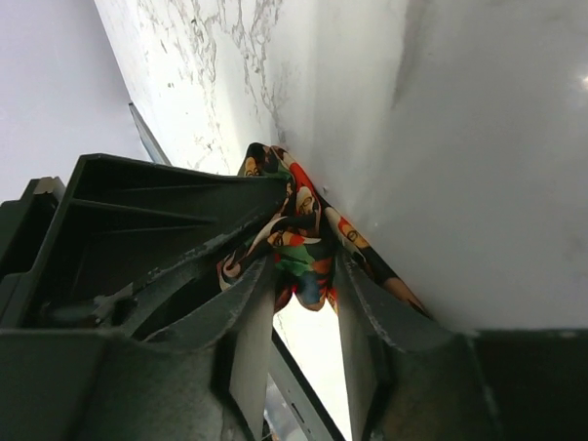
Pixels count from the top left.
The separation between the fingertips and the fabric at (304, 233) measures 11 millimetres.
